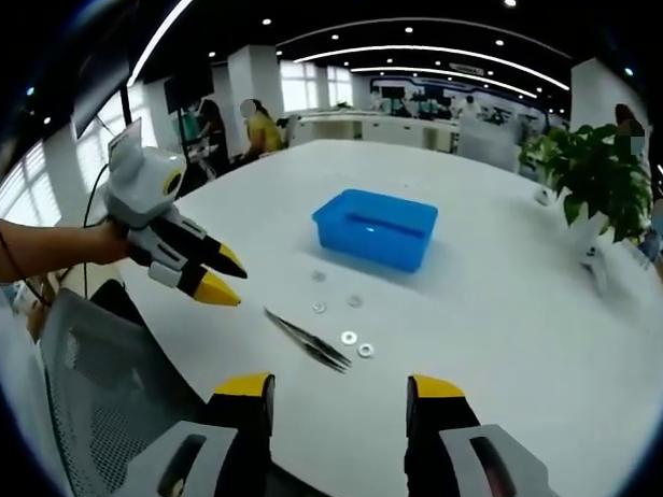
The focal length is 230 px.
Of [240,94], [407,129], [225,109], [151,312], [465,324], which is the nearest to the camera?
[465,324]

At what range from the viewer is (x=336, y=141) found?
3.685ft

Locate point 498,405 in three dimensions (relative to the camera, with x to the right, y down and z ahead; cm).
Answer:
(16.3, 14.8, 13.5)

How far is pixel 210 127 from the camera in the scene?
6.255ft

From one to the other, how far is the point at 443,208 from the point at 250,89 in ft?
13.52

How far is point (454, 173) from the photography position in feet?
2.13

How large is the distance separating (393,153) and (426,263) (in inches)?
27.21

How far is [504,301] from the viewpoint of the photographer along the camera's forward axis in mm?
236

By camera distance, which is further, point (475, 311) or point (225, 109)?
point (225, 109)

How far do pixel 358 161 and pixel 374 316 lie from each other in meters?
0.63

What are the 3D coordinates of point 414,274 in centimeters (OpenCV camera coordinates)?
(11.3, 3.5, 29.3)

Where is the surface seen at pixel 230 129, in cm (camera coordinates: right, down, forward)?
(-200.9, -241.0, 379.0)

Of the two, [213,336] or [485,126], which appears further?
[485,126]

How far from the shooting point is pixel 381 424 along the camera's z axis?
0.15m

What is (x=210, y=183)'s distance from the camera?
2.428 feet

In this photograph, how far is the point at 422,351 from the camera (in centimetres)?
20.2

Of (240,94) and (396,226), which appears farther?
(240,94)

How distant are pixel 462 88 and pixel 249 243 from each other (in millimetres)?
5437

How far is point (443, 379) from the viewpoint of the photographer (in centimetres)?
17.3

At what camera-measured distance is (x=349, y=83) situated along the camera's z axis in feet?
15.73

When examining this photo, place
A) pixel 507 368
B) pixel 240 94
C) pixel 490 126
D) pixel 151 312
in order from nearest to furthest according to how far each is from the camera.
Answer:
1. pixel 507 368
2. pixel 151 312
3. pixel 490 126
4. pixel 240 94

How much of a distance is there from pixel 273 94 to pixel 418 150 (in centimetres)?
384.5

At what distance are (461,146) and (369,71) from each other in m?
4.85
